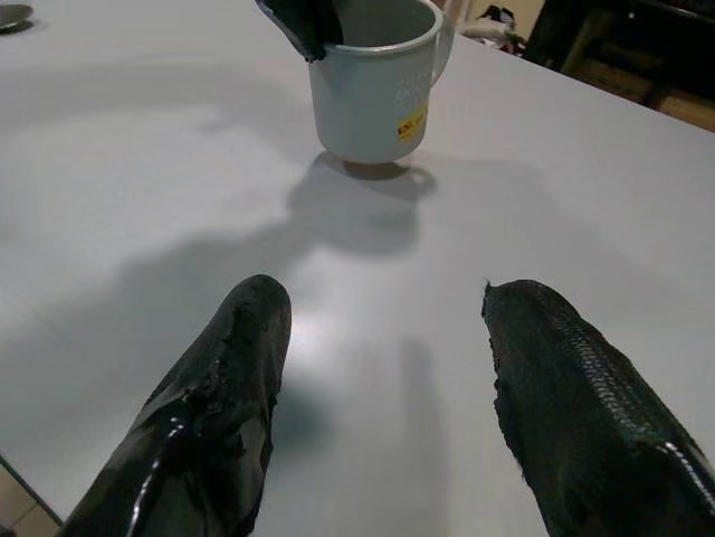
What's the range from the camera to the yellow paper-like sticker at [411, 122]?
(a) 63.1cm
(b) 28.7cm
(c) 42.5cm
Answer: b
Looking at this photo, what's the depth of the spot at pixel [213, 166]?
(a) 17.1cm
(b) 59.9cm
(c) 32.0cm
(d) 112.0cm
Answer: c
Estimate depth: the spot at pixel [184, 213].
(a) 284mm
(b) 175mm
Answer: a
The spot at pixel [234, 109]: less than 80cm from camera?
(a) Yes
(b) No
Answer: a
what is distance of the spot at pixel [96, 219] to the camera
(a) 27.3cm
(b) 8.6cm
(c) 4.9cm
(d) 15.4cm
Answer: a
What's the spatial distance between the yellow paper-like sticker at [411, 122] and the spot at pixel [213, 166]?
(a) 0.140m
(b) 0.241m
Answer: a
